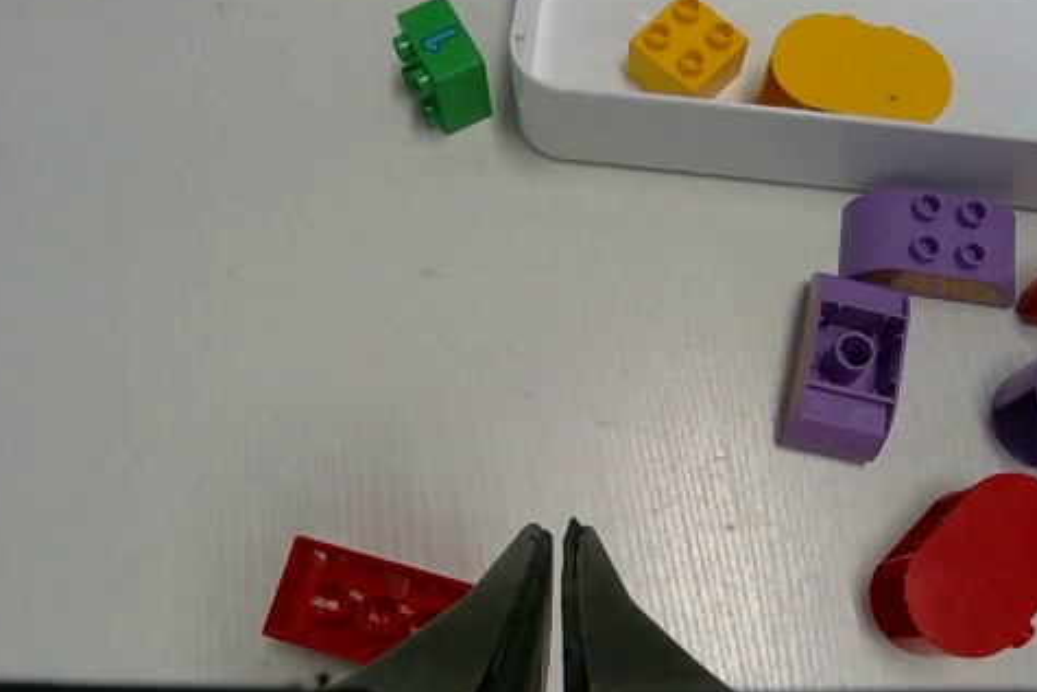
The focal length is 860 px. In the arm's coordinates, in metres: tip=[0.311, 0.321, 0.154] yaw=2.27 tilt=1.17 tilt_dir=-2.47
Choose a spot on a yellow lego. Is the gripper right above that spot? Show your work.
Yellow lego: at (688, 55)
Spot straight below the gripper: (552, 616)
Offset right in the image ≈ 0.046 m
Offset up in the image ≈ 0.196 m
Image right, in the arm's axes = (cos(yaw), sin(yaw)) = (cos(2.27), sin(2.27)) = (-0.644, 0.765)
Image up, in the arm's axes = (-sin(yaw), cos(yaw)) = (-0.765, -0.644)
Move = offset right × image right + offset up × image up = 0.046 × (-0.644, 0.765) + 0.196 × (-0.765, -0.644) = (-0.180, -0.091) m
Target = tip + move = (0.311, 0.321) + (-0.180, -0.091) = (0.131, 0.230) m
Distance to move = √((-0.180)² + (-0.091)²) = 0.202 m
Lined up (within 0.02 m)? 0.202 ≥ 0.02, so no
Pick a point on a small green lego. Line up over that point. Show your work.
Small green lego: at (446, 73)
Spot straight below the gripper: (552, 616)
Offset right in the image ≈ -0.040 m
Offset up in the image ≈ 0.180 m
Image right, in the arm's axes = (cos(yaw), sin(yaw)) = (cos(2.27), sin(2.27)) = (-0.644, 0.765)
Image up, in the arm's axes = (-sin(yaw), cos(yaw)) = (-0.765, -0.644)
Move = offset right × image right + offset up × image up = -0.040 × (-0.644, 0.765) + 0.180 × (-0.765, -0.644) = (-0.112, -0.147) m
Target = tip + move = (0.311, 0.321) + (-0.112, -0.147) = (0.199, 0.174) m
Distance to move = √((-0.112)² + (-0.147)²) = 0.185 m
Lined up already (within 0.02 m)? 0.185 ≥ 0.02, so no
